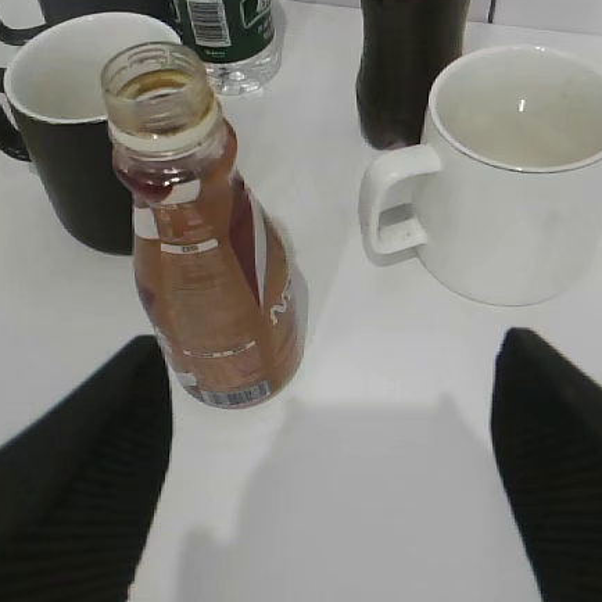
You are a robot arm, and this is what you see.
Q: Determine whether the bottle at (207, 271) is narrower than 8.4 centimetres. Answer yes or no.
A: yes
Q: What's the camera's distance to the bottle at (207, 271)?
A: approx. 8 inches
